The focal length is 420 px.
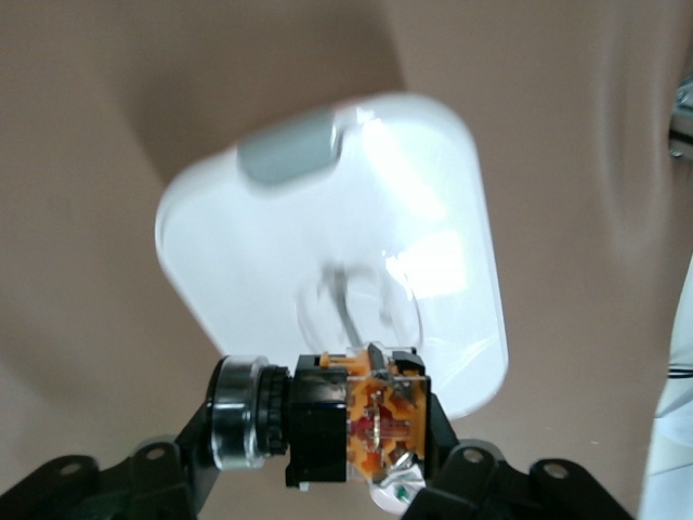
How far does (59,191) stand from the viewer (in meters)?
0.408

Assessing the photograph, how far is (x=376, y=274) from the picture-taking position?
33.3 centimetres

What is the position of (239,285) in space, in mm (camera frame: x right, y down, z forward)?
(-83, 16, 317)

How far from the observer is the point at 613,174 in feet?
1.587

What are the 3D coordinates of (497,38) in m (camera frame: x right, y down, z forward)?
(0.138, -0.212, 0.390)

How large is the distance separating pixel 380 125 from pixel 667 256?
0.513 metres

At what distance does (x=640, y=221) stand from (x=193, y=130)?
0.535m

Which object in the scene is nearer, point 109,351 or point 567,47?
point 567,47

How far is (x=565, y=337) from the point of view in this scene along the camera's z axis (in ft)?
2.035

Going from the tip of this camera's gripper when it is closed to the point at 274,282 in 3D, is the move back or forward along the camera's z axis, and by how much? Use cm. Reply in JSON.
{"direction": "forward", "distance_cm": 15.5}

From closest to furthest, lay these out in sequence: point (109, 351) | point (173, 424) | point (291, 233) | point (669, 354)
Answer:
point (291, 233), point (109, 351), point (173, 424), point (669, 354)

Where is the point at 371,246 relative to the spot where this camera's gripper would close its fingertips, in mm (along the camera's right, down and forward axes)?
(27, -76, 150)

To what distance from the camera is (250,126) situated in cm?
40.1

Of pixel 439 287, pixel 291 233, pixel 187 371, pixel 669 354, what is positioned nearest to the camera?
pixel 291 233

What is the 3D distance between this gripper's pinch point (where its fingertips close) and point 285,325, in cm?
19.2

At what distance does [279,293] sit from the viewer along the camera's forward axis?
0.328m

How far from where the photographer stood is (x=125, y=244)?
44.7 cm

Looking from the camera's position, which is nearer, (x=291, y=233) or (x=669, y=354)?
(x=291, y=233)

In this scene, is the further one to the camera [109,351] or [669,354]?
[669,354]

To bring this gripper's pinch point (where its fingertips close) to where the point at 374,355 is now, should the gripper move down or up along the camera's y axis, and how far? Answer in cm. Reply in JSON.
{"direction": "up", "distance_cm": 3.0}

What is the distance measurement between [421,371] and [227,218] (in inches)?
7.36

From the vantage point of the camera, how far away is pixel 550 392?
68.7 cm

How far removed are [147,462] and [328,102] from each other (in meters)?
0.359

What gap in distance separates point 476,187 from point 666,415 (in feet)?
2.464

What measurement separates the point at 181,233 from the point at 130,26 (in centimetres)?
19.9

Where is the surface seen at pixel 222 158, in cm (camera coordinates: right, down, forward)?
(-8.2, -6.8, 27.0)

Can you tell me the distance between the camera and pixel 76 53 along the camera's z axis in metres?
0.351
